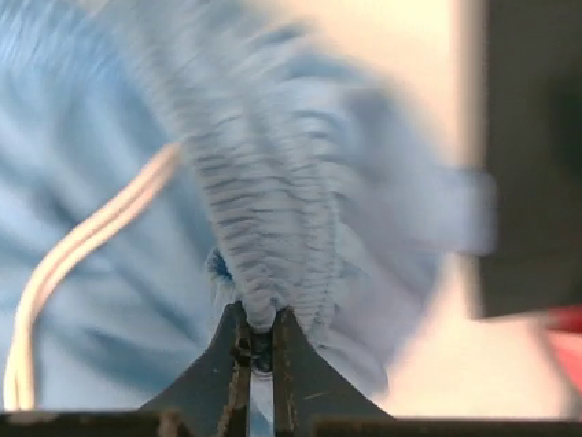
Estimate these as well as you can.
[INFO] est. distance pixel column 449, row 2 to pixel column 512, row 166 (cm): 10
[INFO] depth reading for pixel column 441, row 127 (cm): 32
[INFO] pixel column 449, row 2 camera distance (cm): 32
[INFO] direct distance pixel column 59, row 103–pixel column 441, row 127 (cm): 21
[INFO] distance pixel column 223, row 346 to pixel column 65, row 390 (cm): 15
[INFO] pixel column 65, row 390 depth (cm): 22
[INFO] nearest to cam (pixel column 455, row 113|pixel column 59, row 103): pixel column 59, row 103
